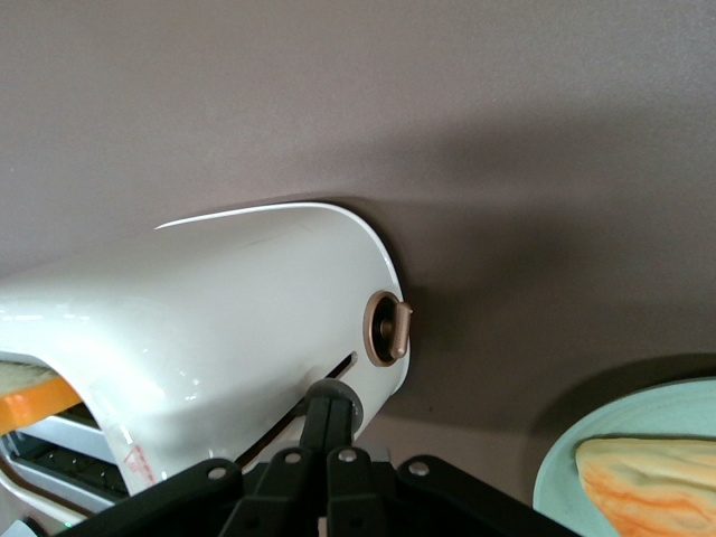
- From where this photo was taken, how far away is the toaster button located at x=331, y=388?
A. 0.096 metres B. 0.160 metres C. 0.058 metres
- B
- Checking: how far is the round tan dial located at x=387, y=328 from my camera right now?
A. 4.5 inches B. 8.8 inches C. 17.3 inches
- B
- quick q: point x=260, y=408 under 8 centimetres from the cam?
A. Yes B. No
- B
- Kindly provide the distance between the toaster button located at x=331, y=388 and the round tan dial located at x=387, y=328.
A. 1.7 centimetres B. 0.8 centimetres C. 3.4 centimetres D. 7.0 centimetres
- D
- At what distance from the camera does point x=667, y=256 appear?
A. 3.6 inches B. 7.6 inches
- B
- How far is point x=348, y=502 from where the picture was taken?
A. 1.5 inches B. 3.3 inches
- B
